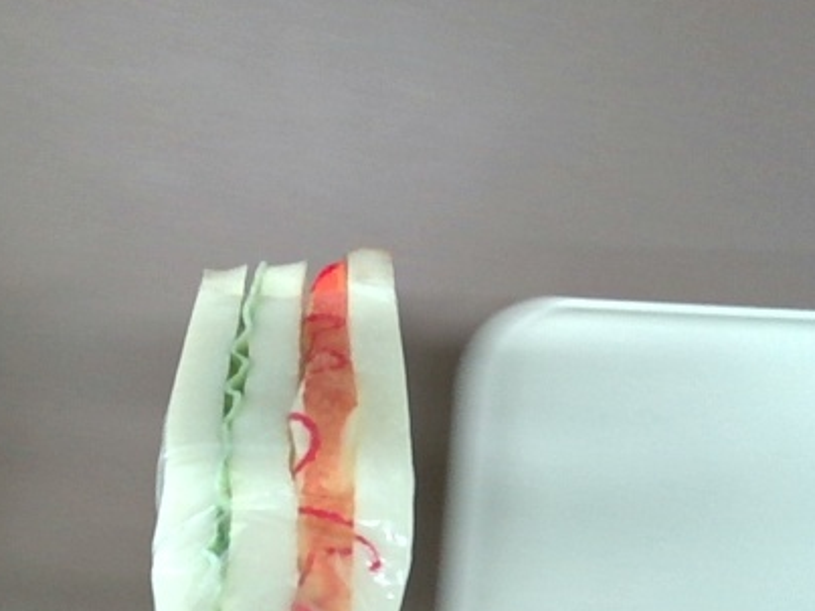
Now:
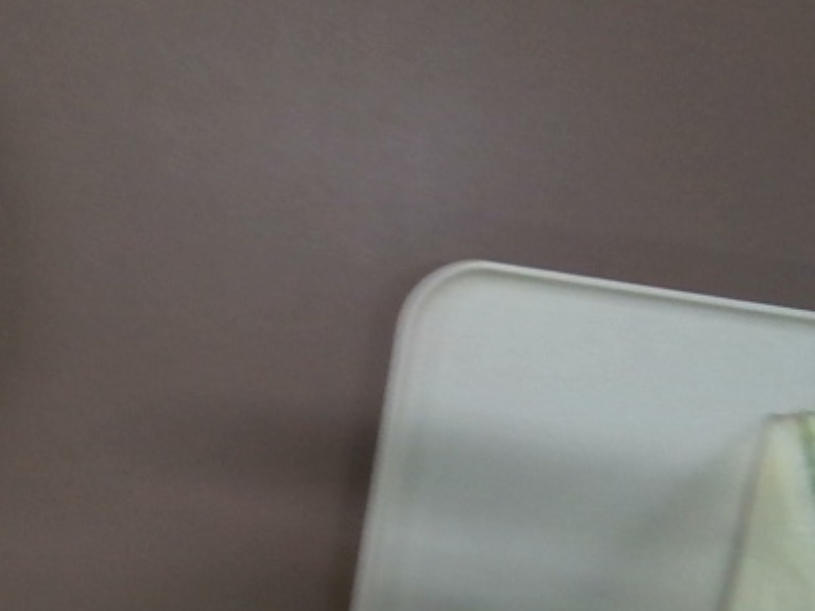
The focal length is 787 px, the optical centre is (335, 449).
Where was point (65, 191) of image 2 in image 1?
[45, 259]
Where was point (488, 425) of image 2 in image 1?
[573, 473]
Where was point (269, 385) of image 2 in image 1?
hidden
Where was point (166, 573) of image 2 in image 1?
out of view
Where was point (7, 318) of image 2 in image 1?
out of view
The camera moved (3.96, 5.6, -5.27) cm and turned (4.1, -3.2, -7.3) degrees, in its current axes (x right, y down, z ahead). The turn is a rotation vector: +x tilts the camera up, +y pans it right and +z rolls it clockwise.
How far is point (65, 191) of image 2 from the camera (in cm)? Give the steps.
Match in image 1: (45, 259)
Lens distortion: small
With the camera's turn undone = (45, 259) rotated by (-4.1, 3.2, 7.3) degrees = (120, 289)
Disparity in y = 289 - 191 = 98 px
Pixels from centre = 289 - 449 = -160 px
Depth = (focal length * move down - pixels from centre * move ahead) / disparity = (787 * 5.6 - (-160) * (-5.27)) / 98 = (4407.2 - 843.2) / 98 = 3564 / 98 = 36.4 cm
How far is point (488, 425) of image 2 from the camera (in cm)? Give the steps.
Match in image 1: (573, 473)
Lens distortion: small
With the camera's turn undone = (573, 473) rotated by (-4.1, 3.2, 7.3) degrees = (615, 564)
Disparity in y = 564 - 425 = 139 px
Pixels from centre = 564 - 449 = 115 px
Depth = (focal length * move down - pixels from centre * move ahead) / disparity = (787 * 5.6 - 115 * (-5.27)) / 139 = (4407.2 - (-606.05)) / 139 = 5013.25 / 139 = 36.1 cm
